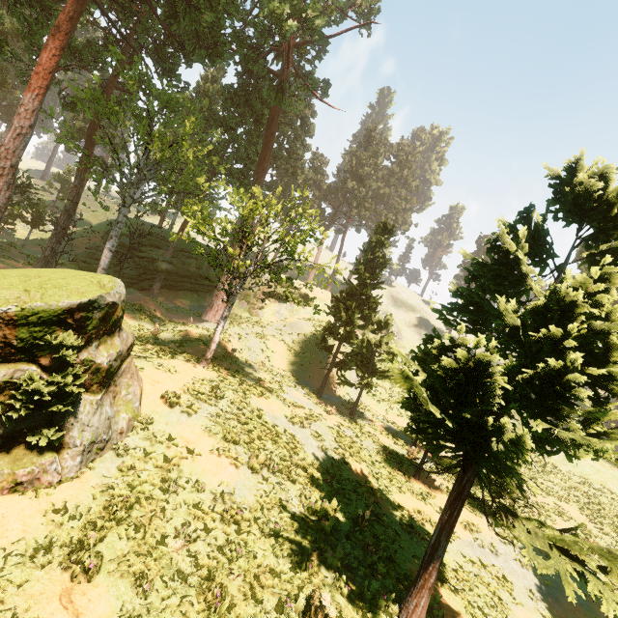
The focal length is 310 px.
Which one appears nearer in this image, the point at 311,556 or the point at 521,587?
the point at 311,556

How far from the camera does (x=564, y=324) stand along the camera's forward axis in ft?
21.9

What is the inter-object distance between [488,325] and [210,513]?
10.8 metres

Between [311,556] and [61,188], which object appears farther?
[61,188]

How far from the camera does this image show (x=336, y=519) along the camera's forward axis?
36.7 feet

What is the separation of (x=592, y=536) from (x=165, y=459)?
2676 cm

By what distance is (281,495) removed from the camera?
424 inches

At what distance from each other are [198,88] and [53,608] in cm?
6171

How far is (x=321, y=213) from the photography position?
54.5 metres

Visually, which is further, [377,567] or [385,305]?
[385,305]

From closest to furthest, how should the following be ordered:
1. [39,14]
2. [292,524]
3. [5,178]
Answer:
[292,524] → [5,178] → [39,14]

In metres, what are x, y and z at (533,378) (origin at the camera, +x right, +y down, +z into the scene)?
(4.58, 1.41, 6.30)

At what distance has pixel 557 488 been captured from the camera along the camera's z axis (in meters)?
25.7

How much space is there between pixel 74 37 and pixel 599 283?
33230mm

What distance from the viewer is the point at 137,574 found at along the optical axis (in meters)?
6.66

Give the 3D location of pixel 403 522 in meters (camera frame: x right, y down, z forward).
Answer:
(4.07, 9.25, 13.37)

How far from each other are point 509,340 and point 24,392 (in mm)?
11227

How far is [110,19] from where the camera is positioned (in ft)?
65.4

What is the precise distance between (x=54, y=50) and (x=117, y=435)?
71.9 feet

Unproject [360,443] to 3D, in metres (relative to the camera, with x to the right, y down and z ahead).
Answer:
(3.08, 8.02, 18.41)

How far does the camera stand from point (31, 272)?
811cm

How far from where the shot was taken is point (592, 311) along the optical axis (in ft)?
20.9

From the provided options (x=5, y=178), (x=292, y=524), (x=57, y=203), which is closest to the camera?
(x=292, y=524)
